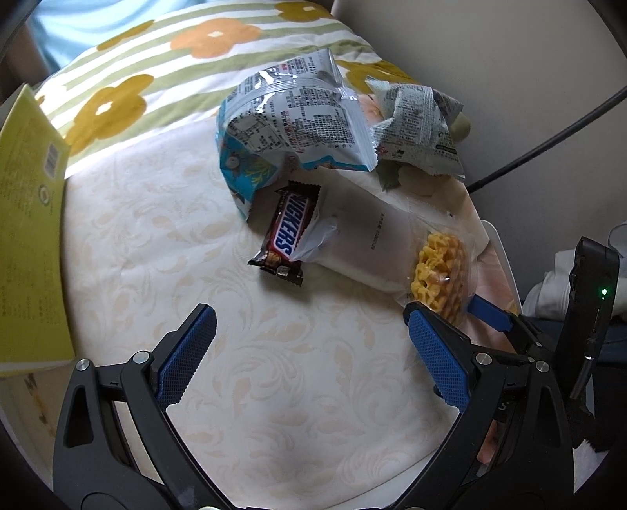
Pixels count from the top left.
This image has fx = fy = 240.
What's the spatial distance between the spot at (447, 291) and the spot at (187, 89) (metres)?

about 0.622 meters

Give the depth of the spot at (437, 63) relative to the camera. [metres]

about 0.547 meters

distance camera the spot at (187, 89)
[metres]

about 0.430 meters

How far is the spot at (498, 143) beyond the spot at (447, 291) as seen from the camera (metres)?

about 0.338 meters

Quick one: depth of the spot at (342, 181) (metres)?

about 0.175 meters

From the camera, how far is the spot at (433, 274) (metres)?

about 0.162 meters

